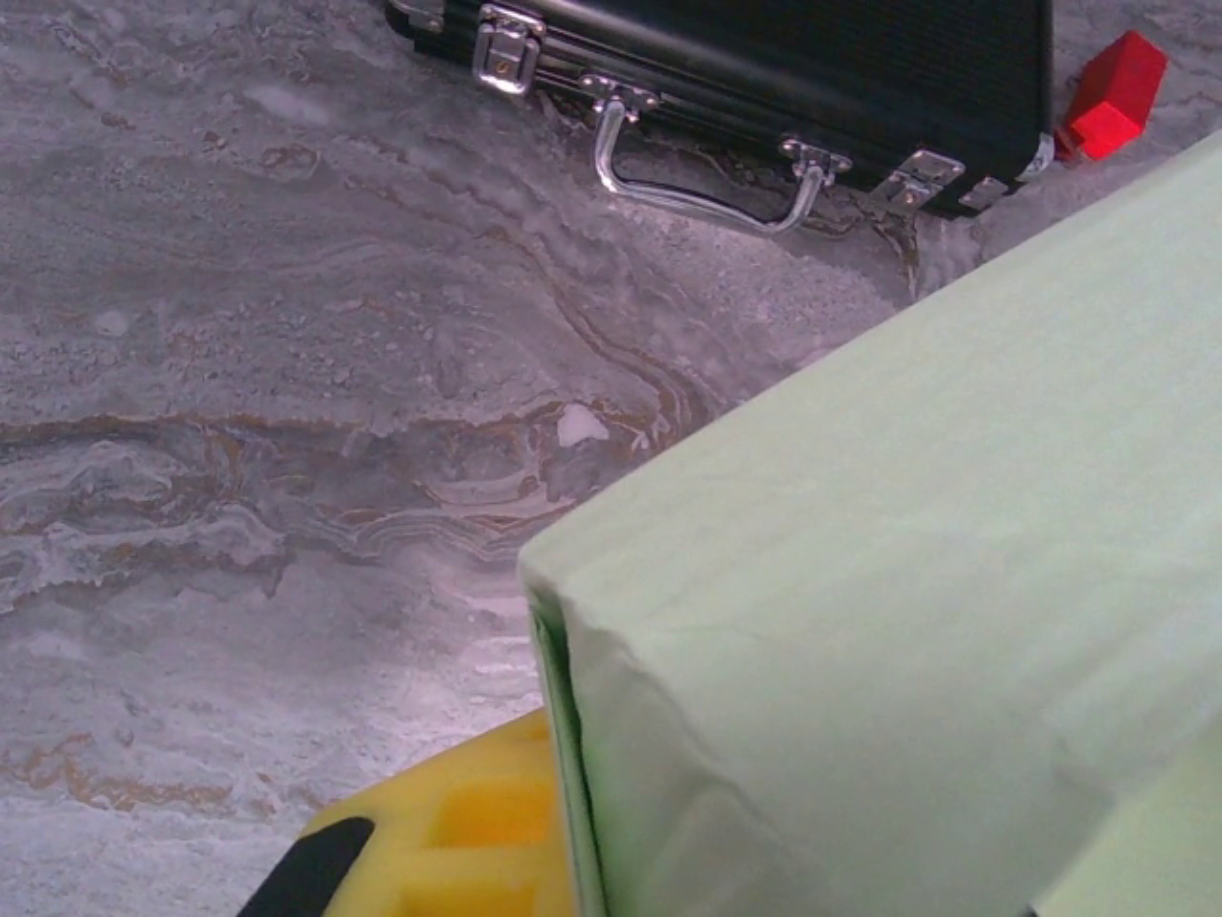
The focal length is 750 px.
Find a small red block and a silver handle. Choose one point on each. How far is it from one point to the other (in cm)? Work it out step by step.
Small red block: at (1110, 113), depth ≈ 40.8 cm
Silver handle: at (816, 167), depth ≈ 33.8 cm
Gap in the image plane ≈ 19.0 cm
Depth gap = 40.8 − 33.8 = 7.0 cm
Straight-line distance = √(gap in the image plane² + depth gap²) = √(19.0² + 7.0²) = 20.2 cm
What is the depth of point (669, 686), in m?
0.046
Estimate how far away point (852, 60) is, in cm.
31.3
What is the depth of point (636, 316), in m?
0.334
